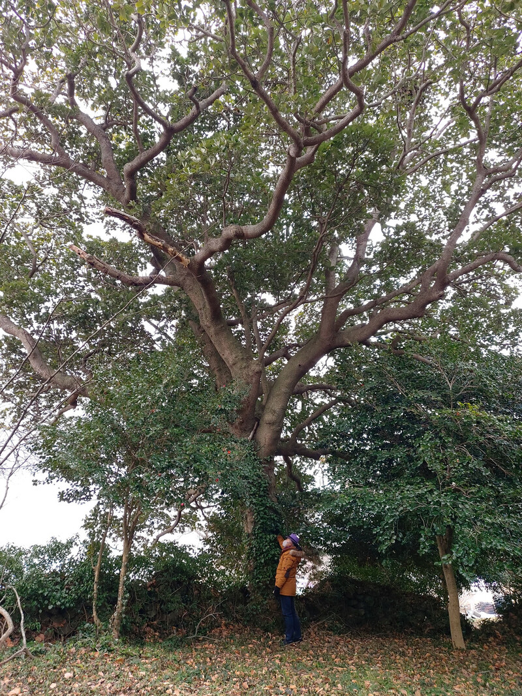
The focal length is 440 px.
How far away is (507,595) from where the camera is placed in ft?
26.8

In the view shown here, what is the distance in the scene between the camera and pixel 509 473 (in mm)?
6258

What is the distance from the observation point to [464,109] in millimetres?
7668

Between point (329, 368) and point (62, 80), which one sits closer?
point (62, 80)

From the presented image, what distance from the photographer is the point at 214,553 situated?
25.8ft

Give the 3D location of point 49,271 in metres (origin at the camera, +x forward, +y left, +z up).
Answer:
(9.26, 4.47, 1.62)

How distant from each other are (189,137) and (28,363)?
563 centimetres

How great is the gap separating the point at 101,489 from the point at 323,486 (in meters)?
3.77

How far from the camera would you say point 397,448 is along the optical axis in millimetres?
6879

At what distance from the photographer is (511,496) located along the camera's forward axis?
5809 millimetres

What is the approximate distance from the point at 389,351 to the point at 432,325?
1.80 metres

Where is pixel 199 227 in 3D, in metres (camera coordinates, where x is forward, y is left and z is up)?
(8.68, 1.22, 2.38)

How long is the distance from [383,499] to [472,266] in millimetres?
4639

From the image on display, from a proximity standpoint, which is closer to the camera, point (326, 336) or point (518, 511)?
point (518, 511)

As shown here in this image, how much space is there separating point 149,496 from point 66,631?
2.27 m

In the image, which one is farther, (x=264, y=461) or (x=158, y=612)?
(x=264, y=461)

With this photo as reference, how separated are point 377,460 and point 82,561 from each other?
15.6 ft

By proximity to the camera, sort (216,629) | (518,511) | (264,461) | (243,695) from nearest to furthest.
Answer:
1. (243,695)
2. (518,511)
3. (216,629)
4. (264,461)

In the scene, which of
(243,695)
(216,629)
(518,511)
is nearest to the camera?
(243,695)

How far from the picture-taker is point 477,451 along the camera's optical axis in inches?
253

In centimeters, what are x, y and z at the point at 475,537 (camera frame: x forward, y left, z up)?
(549, -270, -238)

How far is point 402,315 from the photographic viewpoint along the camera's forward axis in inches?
330

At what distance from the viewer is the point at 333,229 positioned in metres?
7.55
